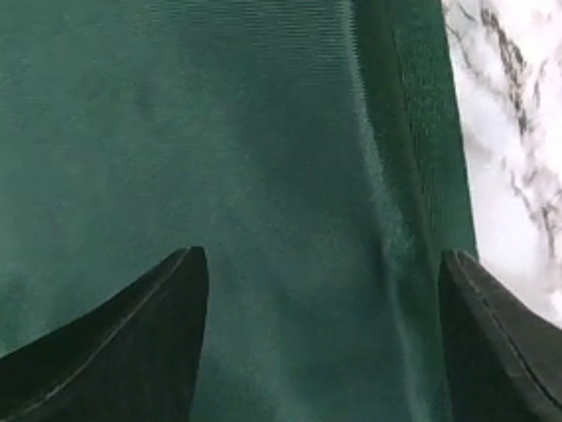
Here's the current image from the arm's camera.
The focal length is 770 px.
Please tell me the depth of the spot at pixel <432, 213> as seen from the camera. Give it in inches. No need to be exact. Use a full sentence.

From the viewpoint of this photo, the spot at pixel <432, 213> is 7 inches away.

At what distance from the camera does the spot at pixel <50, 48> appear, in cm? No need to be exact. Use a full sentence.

From where the picture was taken, the spot at pixel <50, 48> is about 15 centimetres away.

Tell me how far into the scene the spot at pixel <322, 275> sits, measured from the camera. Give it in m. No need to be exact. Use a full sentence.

The spot at pixel <322, 275> appears at a camera distance of 0.17 metres.

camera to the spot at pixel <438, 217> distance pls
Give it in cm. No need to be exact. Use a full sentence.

The camera is separated from the spot at pixel <438, 217> by 17 centimetres.

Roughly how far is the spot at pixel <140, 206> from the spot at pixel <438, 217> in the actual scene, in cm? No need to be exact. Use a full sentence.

The distance from the spot at pixel <140, 206> to the spot at pixel <438, 217> is 6 centimetres.

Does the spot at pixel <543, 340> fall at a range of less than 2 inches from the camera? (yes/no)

no

